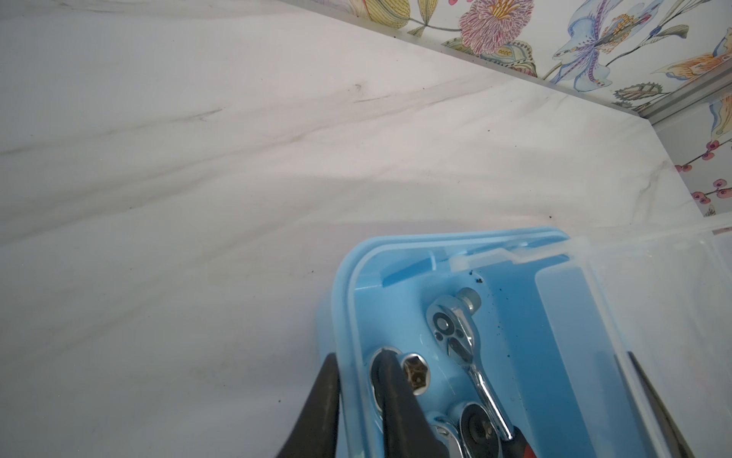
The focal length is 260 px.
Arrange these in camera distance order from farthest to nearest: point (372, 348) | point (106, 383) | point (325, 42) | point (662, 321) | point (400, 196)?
point (662, 321) → point (325, 42) → point (400, 196) → point (372, 348) → point (106, 383)

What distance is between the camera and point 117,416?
0.364 ft

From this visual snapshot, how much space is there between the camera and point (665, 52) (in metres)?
0.401

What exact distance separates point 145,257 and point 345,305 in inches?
4.48

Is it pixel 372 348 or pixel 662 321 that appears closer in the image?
pixel 372 348

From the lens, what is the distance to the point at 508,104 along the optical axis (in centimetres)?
31.6

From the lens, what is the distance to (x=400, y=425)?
62 millimetres

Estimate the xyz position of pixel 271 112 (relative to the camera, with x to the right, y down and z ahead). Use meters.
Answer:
(-0.067, -0.077, 0.191)

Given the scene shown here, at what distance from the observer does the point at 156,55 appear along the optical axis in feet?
0.568

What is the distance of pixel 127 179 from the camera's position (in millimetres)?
142

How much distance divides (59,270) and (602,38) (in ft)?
1.981

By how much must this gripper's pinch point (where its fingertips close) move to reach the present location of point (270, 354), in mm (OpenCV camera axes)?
(-49, 16, 45)

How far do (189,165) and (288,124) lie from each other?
0.234 ft

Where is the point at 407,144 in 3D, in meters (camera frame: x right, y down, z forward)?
(0.041, -0.066, 0.230)

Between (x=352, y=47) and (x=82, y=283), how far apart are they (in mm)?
256

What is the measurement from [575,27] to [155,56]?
479 mm

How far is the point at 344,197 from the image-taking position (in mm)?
188

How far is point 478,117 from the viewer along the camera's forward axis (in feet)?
0.936

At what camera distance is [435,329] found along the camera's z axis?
173 millimetres

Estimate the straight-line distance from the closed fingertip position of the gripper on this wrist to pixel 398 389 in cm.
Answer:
2.4

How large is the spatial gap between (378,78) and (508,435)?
0.276 m

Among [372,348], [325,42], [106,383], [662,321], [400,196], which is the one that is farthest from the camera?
[662,321]

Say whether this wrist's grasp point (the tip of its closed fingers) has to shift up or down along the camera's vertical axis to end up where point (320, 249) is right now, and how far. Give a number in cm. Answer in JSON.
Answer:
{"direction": "up", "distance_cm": 3.5}

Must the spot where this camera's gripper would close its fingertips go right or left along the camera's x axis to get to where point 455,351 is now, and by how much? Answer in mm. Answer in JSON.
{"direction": "right", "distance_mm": 62}

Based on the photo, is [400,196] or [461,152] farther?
[461,152]

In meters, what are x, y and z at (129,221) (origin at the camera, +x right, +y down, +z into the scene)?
(-0.124, -0.001, 0.136)
